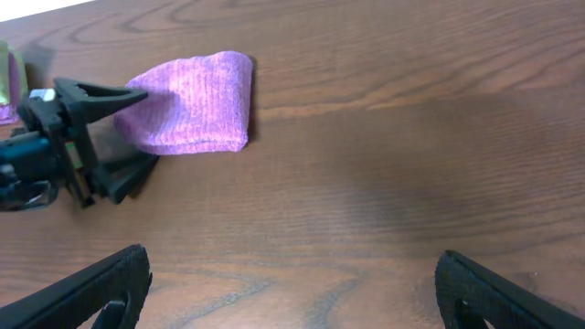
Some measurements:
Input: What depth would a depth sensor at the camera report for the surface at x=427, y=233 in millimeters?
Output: 266 mm
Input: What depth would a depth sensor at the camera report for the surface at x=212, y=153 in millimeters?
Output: 354 mm
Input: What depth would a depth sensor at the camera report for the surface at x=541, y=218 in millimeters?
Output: 251 mm
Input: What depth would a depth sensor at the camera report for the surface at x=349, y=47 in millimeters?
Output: 381 mm
